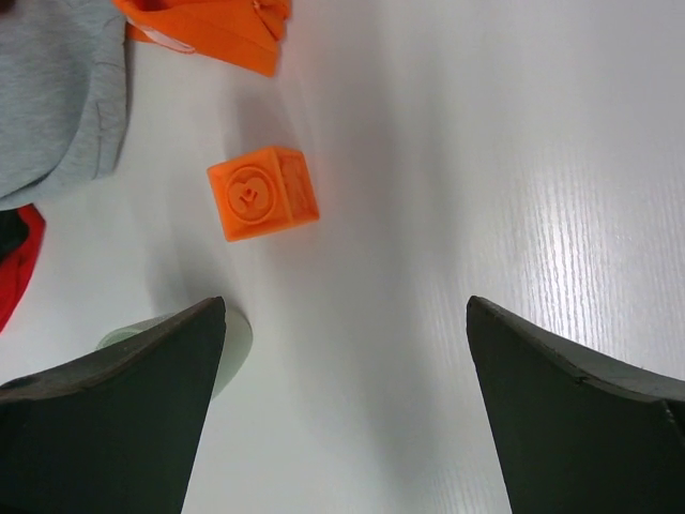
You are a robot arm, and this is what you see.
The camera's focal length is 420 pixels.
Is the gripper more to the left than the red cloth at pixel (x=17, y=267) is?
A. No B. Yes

A.

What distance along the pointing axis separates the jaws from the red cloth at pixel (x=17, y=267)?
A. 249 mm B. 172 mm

B.

